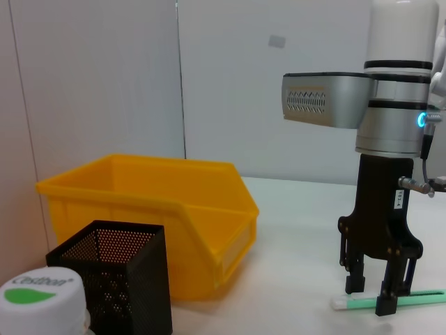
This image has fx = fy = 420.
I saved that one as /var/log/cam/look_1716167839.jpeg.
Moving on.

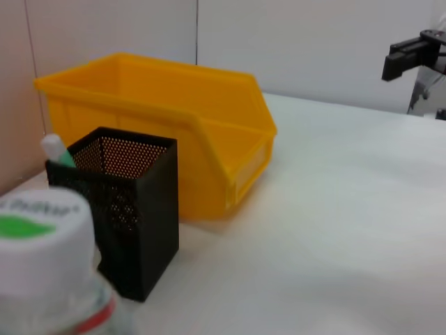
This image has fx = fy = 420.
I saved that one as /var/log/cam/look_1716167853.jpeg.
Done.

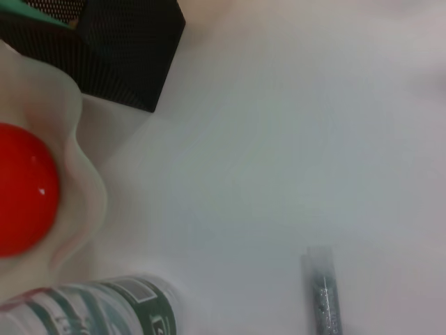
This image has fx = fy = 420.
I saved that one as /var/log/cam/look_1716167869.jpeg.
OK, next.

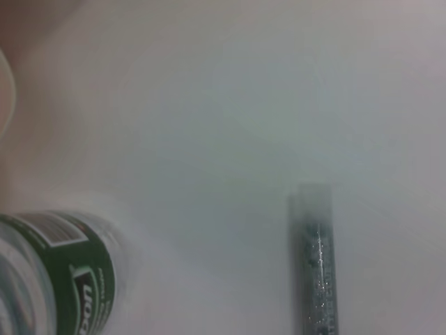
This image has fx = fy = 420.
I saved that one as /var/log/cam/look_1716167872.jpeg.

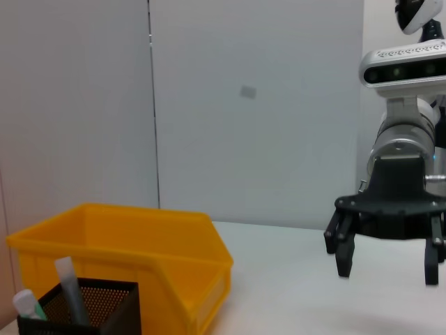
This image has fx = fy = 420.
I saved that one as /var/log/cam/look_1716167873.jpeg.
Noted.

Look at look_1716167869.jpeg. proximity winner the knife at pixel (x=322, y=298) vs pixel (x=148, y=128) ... the knife at pixel (x=322, y=298)
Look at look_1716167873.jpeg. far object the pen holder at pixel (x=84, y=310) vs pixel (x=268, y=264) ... pixel (x=268, y=264)
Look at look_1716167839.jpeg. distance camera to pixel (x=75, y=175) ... 520 mm
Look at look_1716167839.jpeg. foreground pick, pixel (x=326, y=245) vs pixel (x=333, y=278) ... pixel (x=333, y=278)
